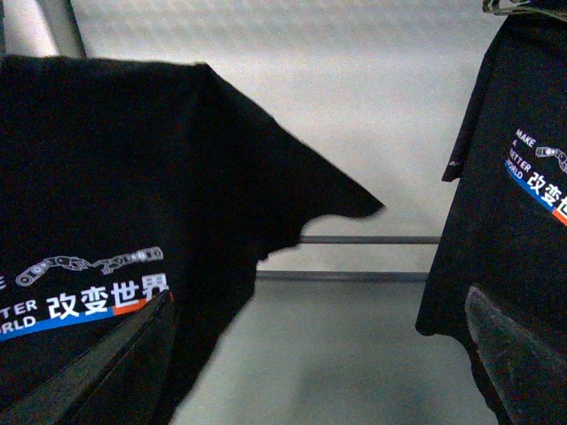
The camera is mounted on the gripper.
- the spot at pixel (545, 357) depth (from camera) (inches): 3
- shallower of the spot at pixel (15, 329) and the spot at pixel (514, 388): spot at pixel (514, 388)
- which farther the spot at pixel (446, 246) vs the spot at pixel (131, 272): spot at pixel (446, 246)
